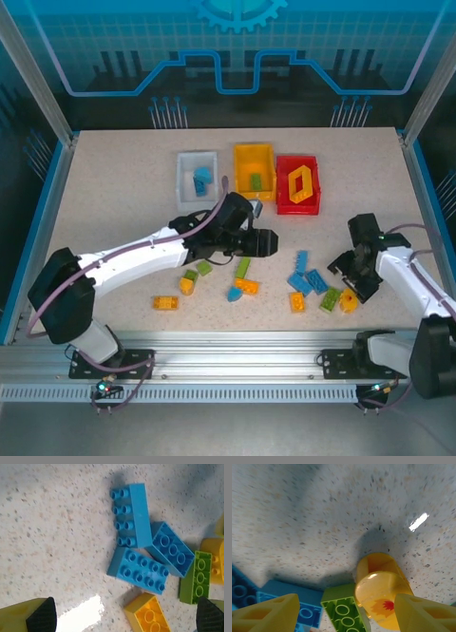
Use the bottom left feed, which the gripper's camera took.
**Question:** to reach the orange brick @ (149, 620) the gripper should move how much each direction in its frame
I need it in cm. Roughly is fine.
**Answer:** right by 2, down by 14, forward by 12

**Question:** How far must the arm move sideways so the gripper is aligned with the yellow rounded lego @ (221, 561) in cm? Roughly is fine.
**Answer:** right by 12

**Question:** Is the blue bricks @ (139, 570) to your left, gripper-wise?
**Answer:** no

